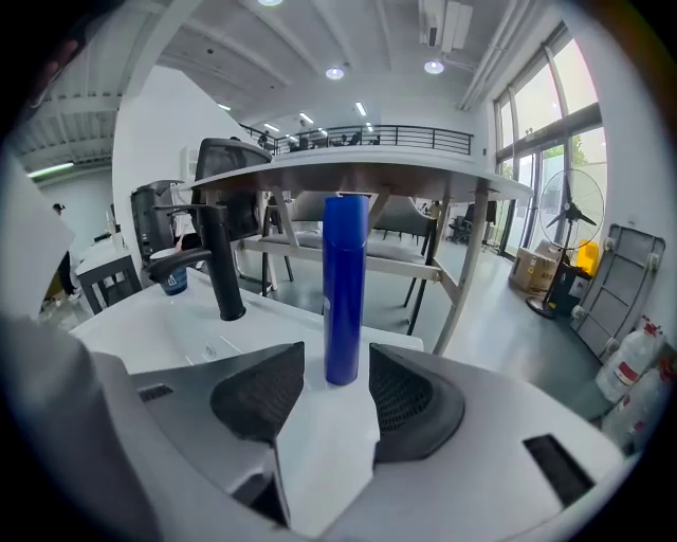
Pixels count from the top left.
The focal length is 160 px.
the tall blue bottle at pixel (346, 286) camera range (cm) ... 10.6
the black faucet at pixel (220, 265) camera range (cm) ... 19.2
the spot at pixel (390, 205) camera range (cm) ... 87.5
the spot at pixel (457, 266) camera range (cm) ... 203.7
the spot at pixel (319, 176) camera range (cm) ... 40.5
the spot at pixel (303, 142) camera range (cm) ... 526.2
